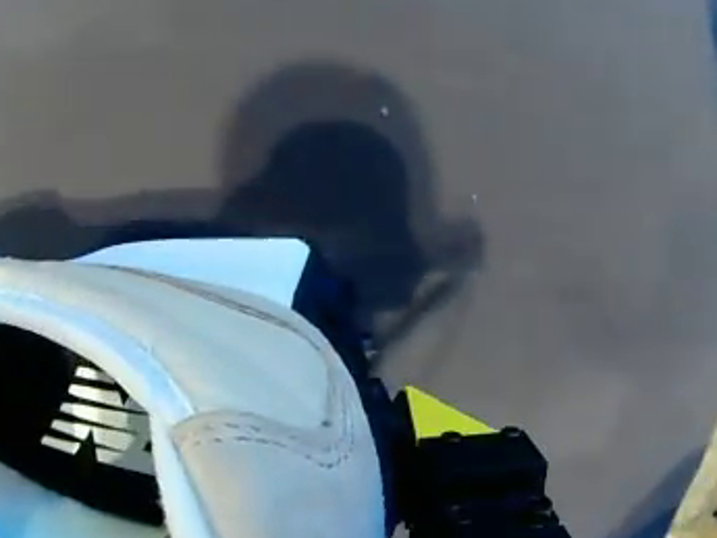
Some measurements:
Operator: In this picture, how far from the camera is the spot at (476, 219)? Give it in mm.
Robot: 216 mm or so.
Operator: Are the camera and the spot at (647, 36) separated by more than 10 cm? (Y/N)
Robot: Y
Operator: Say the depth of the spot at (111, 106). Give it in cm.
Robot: The depth is 19.3 cm.
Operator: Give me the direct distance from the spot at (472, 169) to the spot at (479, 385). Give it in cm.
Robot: That's roughly 11.7 cm.
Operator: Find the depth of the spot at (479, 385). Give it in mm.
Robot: 232 mm.
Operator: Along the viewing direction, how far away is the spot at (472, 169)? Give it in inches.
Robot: 8.3 in, roughly.
